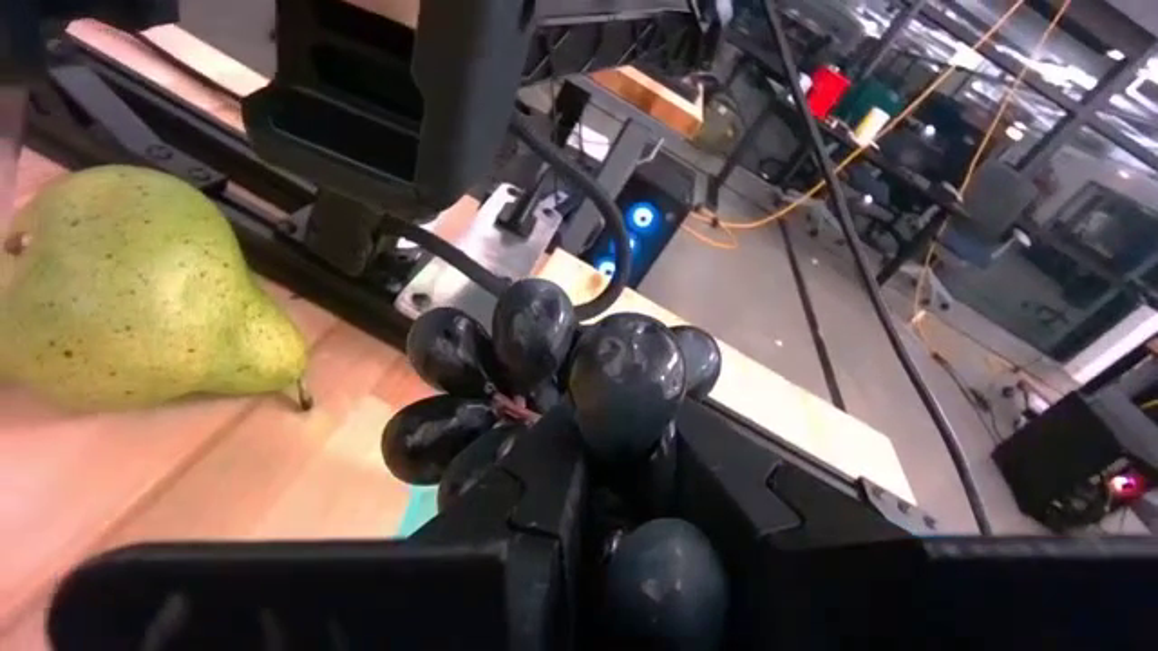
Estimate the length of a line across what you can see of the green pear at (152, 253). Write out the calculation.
Actual size ~ 7.5 cm
Edges: (151, 168), (155, 403)
Size in pixels = sqrt((155 - 151)**2 + (403 - 168)**2) = 235 px
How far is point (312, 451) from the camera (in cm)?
22.6
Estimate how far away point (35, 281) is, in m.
0.16
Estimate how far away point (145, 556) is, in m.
0.04
